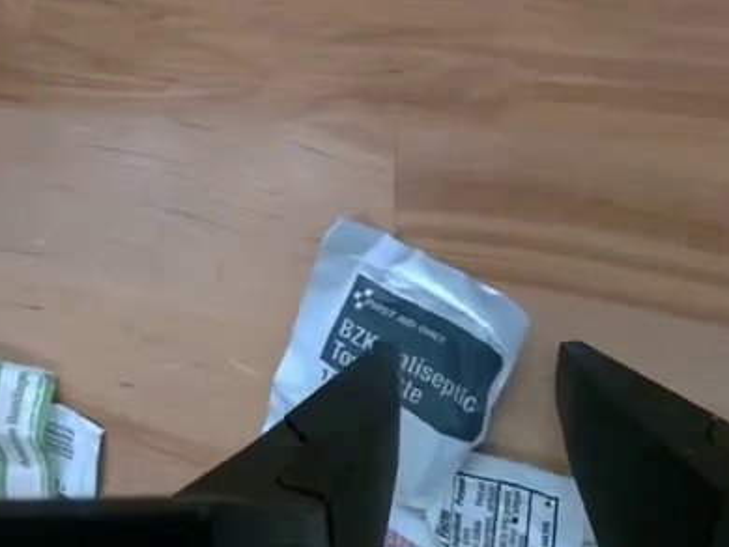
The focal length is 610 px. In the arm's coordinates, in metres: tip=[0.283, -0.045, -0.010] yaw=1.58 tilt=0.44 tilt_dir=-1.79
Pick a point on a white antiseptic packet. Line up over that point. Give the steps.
White antiseptic packet: pixel (387, 295)
Spot straight below the gripper: (489, 362)
Error right in the picture ≈ -0.021 m
Error up in the picture ≈ 0.009 m
Picture right, in the arm's axes = (cos(yaw), sin(yaw)) = (cos(1.58), sin(1.58)) = (-0.009, 1.000)
Picture up, in the arm's axes = (-sin(yaw), cos(yaw)) = (-1.000, -0.009)
Move = error right * picture right + error up * picture up = -0.021 * (-0.009, 1.000) + 0.009 * (-1.000, -0.009) = (-0.009, -0.021) m
Target = tip + move = (0.283, -0.045) + (-0.009, -0.021) = (0.274, -0.066) m
Distance to move = sqrt((-0.009)^2 + (-0.021)^2) = 0.023 m
Already lined up (within 0.02 m)? 0.023 >= 0.02, so no
